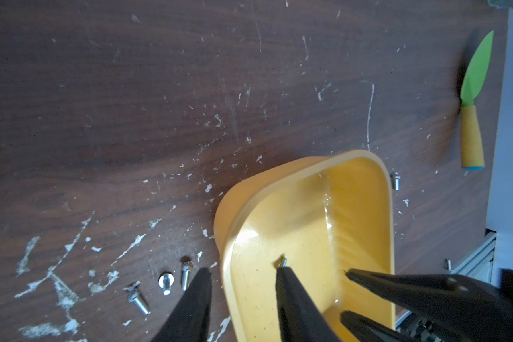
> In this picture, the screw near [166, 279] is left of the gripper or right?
left
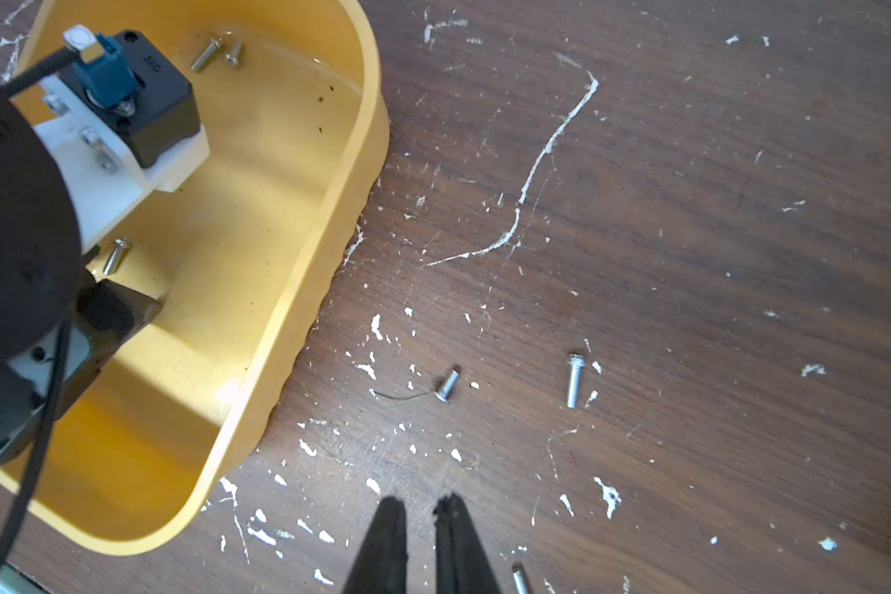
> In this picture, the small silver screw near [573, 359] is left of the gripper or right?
right
